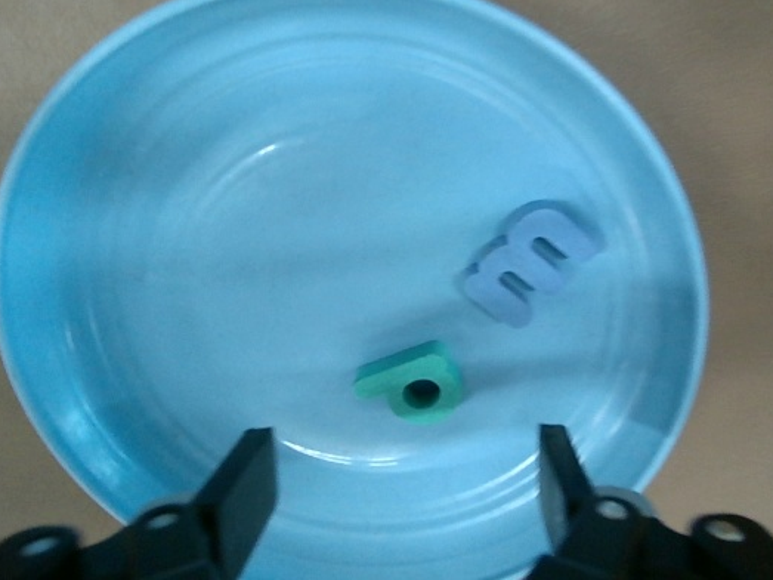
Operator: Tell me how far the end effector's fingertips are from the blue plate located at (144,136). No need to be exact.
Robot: 0.11 m
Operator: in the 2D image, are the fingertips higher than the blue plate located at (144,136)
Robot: no
